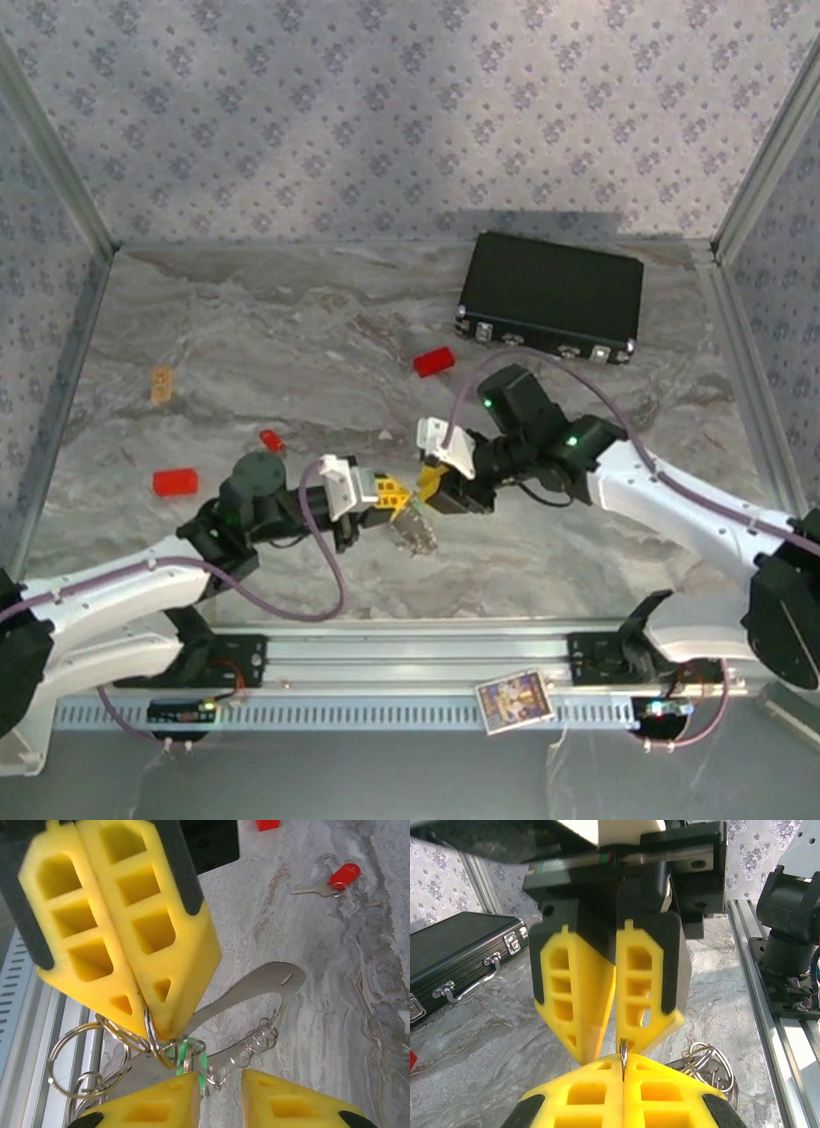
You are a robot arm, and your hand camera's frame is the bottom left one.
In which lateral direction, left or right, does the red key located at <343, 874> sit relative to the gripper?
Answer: Right
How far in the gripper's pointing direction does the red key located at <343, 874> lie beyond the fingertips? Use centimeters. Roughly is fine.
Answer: 27 centimeters
